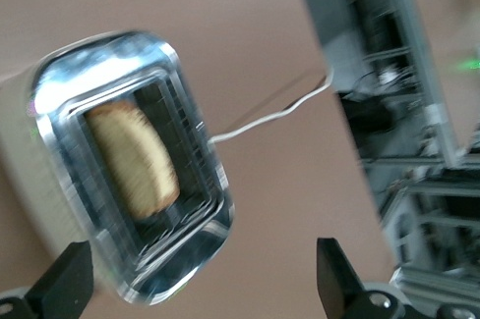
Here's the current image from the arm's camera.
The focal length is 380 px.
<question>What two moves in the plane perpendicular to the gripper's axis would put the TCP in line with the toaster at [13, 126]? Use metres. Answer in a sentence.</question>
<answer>It's 0.187m left and 0.021m up.</answer>
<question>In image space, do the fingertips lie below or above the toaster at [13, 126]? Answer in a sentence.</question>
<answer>The fingertips appear below the toaster at [13, 126] in the camera image.</answer>
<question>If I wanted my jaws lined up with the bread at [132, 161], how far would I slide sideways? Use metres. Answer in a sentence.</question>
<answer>I'd say 0.075m left.</answer>
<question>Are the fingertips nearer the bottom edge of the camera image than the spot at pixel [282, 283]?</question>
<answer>No.</answer>
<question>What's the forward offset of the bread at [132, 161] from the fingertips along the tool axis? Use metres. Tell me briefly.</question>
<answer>0.177m more.</answer>
